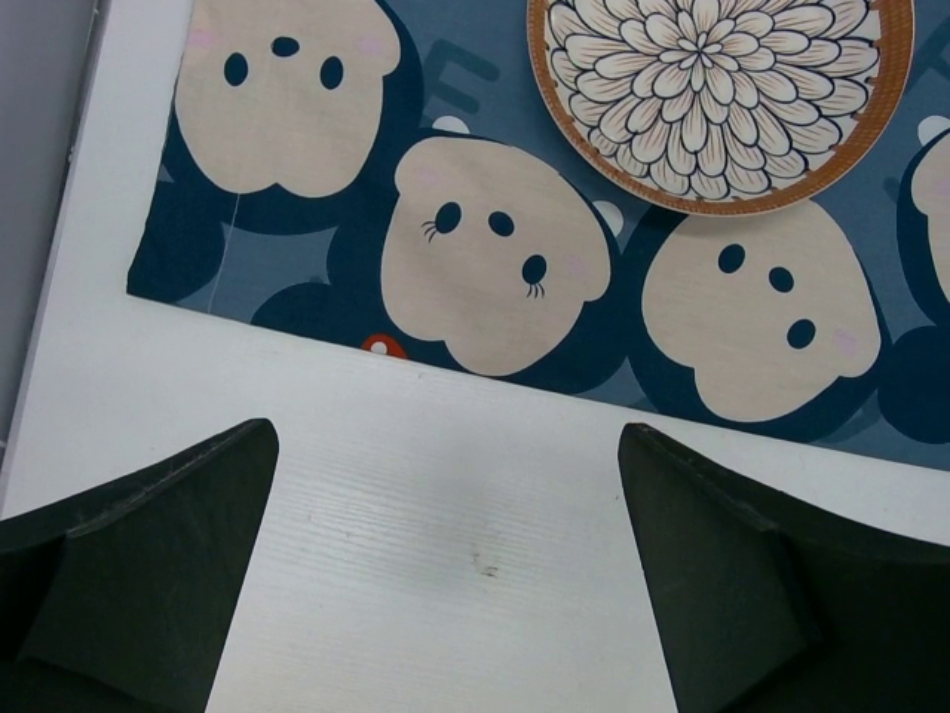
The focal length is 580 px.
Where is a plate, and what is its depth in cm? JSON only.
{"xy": [714, 107], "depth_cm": 33.0}
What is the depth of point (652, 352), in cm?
33.3
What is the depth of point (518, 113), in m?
0.335
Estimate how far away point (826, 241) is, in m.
0.335
